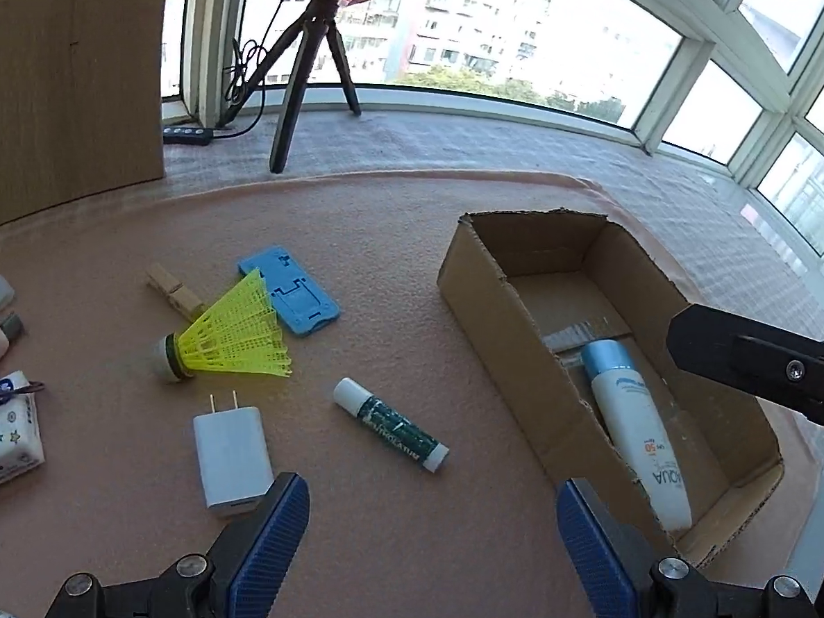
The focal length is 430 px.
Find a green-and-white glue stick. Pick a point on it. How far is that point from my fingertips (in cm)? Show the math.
Where the fingertips would meet: at (432, 475), depth ≈ 13.1 cm
Green-and-white glue stick: at (390, 425), depth ≈ 22.1 cm
Forward = object depth - fingertip depth = 22.1 - 13.1 = 9.0 cm
Right of the fingertips ≈ -2.2 cm
Down from the fingertips ≈ -0.3 cm
Total distance = √(forward² + right² + down²) = √(9.0² + (-2.2)² + (-0.3)²) = 9.3 cm
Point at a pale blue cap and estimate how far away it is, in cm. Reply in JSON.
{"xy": [602, 356], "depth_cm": 27.6}
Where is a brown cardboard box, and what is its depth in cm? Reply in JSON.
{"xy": [533, 287], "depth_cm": 33.7}
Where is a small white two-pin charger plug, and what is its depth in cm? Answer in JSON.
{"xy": [236, 472], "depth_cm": 17.4}
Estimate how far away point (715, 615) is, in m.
0.054
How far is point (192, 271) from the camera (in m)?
0.259
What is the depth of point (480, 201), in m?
0.408
